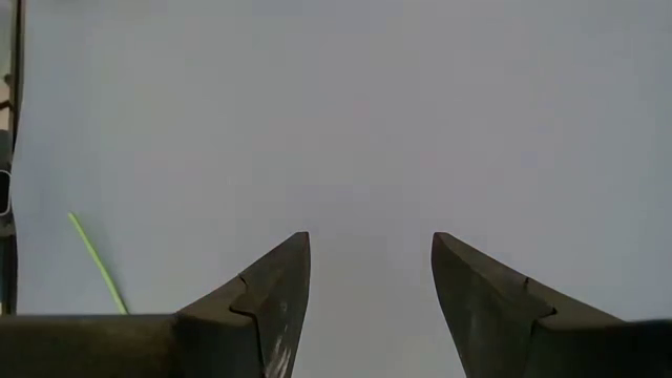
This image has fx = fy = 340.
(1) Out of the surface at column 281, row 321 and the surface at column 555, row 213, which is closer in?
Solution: The surface at column 281, row 321 is nearer.
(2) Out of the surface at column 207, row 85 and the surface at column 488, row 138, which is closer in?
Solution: The surface at column 488, row 138 is nearer.
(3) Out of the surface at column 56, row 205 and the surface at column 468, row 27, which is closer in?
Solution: The surface at column 468, row 27 is nearer.
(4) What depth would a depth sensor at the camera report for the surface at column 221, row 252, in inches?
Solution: About 10.7 inches from the camera.
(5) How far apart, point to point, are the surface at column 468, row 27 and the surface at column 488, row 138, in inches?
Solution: Straight line: 3.3 inches.
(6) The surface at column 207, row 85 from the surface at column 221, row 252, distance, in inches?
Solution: Somewhere around 5.6 inches.
